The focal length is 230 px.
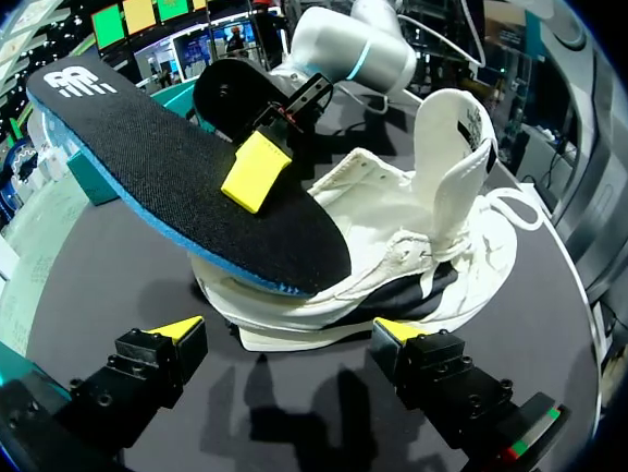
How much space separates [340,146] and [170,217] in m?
0.358

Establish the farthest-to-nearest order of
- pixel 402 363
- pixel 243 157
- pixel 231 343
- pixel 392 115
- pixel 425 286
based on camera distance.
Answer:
pixel 392 115 > pixel 231 343 > pixel 425 286 > pixel 243 157 > pixel 402 363

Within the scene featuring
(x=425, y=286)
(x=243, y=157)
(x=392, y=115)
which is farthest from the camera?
(x=392, y=115)

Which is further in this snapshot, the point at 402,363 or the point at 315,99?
the point at 315,99

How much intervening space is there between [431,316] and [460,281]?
0.036 meters

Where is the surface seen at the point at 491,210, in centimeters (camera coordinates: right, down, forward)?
(17.1, -2.4, 17.2)

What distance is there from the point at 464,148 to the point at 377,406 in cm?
18.5

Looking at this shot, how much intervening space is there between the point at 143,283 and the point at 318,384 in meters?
0.231

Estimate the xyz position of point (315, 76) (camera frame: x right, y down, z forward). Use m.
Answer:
(0.003, -0.118, 0.142)

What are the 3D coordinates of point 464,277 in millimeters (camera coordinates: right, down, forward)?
(119, 32, 151)

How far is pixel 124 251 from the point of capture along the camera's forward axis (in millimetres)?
259

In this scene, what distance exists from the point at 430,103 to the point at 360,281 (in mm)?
103

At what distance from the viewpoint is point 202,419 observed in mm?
131

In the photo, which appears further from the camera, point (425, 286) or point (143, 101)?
point (425, 286)

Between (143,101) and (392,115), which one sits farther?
(392,115)

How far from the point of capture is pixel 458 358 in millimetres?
67

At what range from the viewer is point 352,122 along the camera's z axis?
1.511 feet

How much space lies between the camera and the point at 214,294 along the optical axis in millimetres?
117

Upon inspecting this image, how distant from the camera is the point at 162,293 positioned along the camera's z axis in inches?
8.40

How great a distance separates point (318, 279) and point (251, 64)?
17.6 cm

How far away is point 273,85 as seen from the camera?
158mm

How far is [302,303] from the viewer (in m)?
0.118

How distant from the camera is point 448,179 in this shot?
0.089 meters
